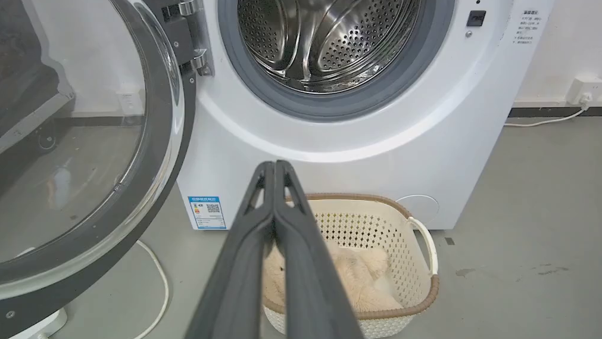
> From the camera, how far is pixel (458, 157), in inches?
22 inches.
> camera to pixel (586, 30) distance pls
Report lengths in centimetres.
91 centimetres.
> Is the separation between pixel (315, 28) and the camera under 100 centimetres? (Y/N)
Y.
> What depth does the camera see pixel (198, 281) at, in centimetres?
61 centimetres.
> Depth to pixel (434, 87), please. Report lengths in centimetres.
48 centimetres.
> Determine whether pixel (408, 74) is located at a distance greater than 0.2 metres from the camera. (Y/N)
Y.
